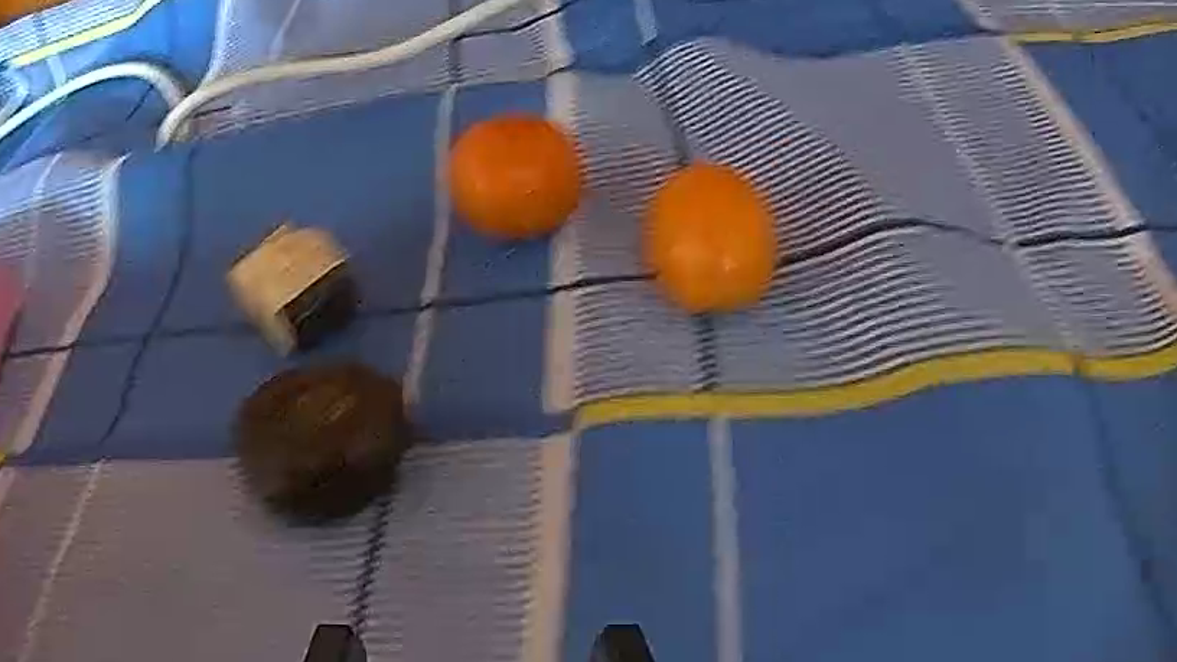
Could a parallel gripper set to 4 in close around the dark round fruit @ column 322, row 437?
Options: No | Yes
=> Yes
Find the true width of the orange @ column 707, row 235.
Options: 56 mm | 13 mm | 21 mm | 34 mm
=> 34 mm
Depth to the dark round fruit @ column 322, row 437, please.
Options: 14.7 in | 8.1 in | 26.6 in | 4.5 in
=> 8.1 in
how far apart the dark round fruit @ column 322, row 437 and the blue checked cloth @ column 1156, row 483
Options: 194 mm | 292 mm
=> 194 mm
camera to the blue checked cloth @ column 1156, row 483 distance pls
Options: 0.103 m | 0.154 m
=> 0.154 m
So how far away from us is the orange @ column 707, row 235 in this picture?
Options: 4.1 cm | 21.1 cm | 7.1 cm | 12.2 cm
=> 21.1 cm
